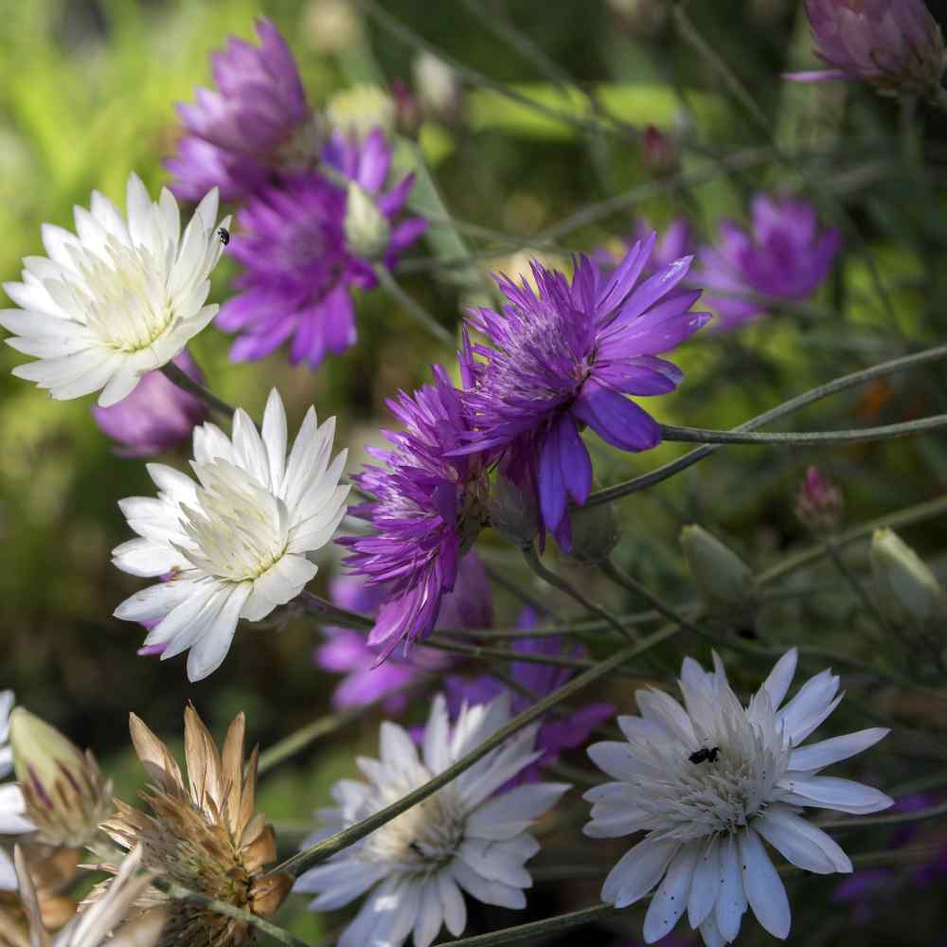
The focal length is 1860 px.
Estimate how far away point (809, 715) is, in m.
0.250
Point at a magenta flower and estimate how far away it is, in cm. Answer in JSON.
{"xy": [419, 511], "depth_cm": 25.2}
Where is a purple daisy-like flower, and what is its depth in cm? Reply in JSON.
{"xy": [578, 370], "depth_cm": 24.7}
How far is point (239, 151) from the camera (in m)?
0.341
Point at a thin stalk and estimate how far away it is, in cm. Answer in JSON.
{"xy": [470, 759], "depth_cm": 25.4}
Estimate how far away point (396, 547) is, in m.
0.250
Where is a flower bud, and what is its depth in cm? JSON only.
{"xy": [58, 782], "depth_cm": 23.2}
